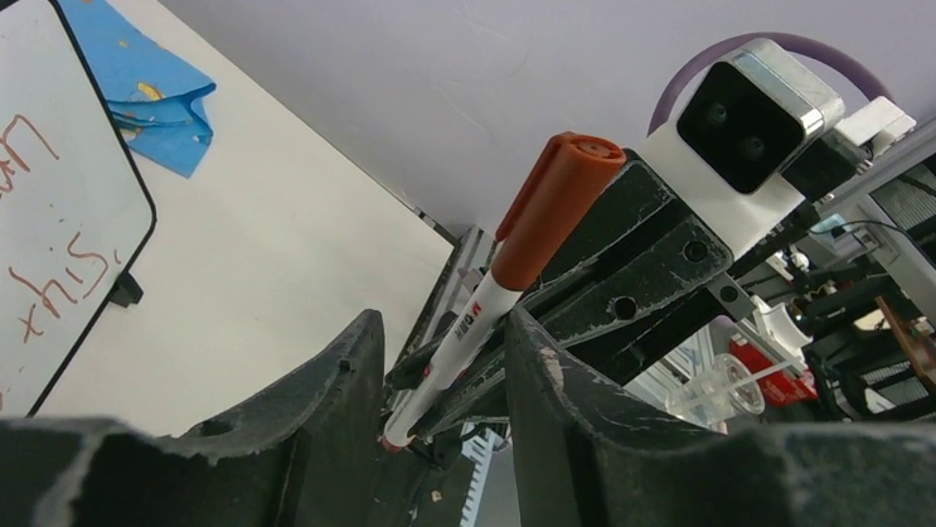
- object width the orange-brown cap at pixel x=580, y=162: 14 mm
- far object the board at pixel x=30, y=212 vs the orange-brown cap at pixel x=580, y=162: the board
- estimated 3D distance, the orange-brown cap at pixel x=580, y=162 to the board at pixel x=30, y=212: 380 mm
